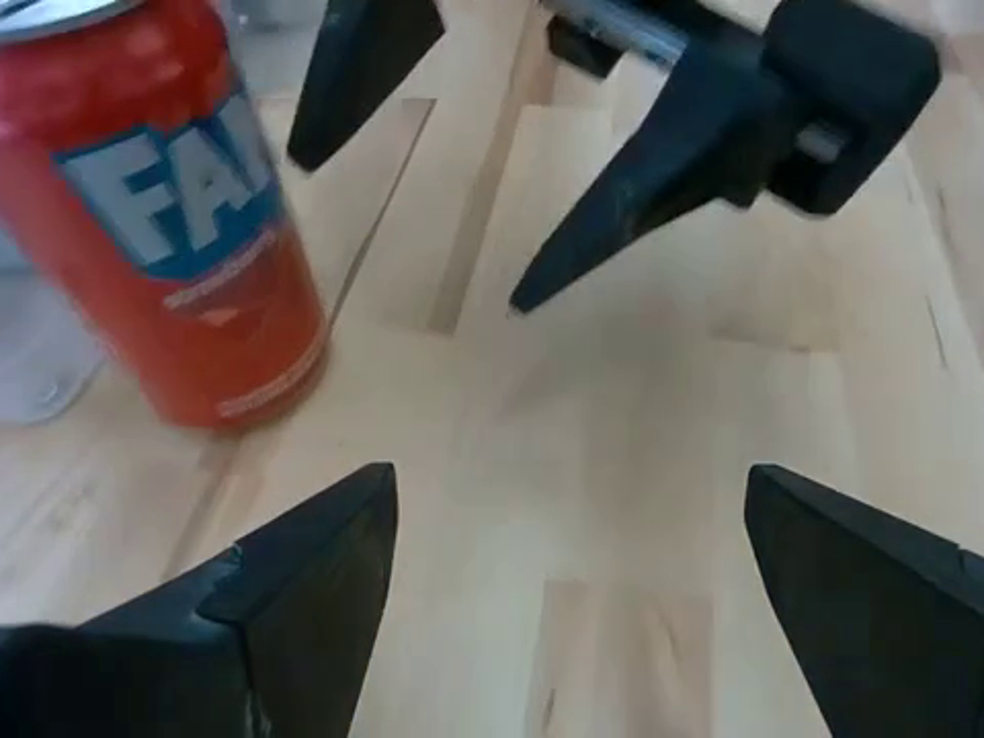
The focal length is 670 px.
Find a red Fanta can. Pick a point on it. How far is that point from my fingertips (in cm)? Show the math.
Where the fingertips would meet: at (575, 492), depth ≈ 11.0 cm
Red Fanta can: at (83, 99), depth ≈ 13.5 cm
Forward = object depth - fingertip depth = 13.5 - 11.0 = 2.5 cm
Right of the fingertips ≈ -9.9 cm
Down from the fingertips ≈ -7.6 cm
Total distance = sqrt(forward^2 + right^2 + down^2) = sqrt(2.5^2 + (-9.9)^2 + (-7.6)^2) = 12.7 cm
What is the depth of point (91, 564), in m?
0.182
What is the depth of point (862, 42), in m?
0.144
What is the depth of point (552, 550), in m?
0.182
